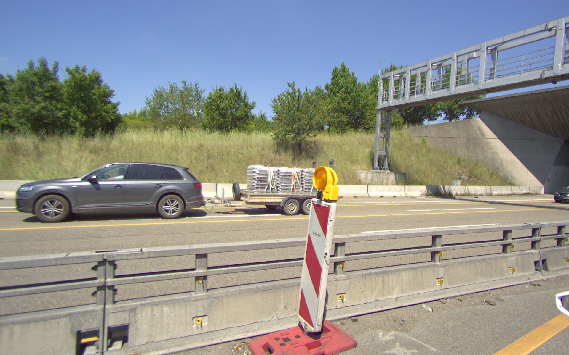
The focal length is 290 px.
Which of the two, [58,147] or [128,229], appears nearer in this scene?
[128,229]

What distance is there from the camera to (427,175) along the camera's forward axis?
27.9 m

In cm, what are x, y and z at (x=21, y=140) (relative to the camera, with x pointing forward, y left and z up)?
(1752, 1593, 229)

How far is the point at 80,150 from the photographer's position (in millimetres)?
18247

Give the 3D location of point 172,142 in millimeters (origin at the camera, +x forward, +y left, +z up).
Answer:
(21294, 8369, 2607)

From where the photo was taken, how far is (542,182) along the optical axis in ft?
103

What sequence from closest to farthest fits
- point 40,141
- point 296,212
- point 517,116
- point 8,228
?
point 8,228, point 296,212, point 40,141, point 517,116

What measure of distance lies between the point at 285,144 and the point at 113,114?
24062mm

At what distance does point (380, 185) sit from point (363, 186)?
1.50 metres

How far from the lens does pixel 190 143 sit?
21.6 metres

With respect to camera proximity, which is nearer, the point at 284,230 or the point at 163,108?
the point at 284,230

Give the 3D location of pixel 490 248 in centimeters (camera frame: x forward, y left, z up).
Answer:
(627, -438, -143)

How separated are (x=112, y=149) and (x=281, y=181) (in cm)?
1353

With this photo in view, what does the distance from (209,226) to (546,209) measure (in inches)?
665

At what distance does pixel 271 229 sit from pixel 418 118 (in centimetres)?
3956

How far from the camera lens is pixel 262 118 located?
5471 cm

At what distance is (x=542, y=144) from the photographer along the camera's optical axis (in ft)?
107

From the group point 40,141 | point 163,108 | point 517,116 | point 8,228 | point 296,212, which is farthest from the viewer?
point 517,116

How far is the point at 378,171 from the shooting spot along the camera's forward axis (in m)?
24.7

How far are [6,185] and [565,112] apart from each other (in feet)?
146

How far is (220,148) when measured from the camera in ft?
73.5

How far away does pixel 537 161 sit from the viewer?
105 feet

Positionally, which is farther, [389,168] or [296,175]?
[389,168]
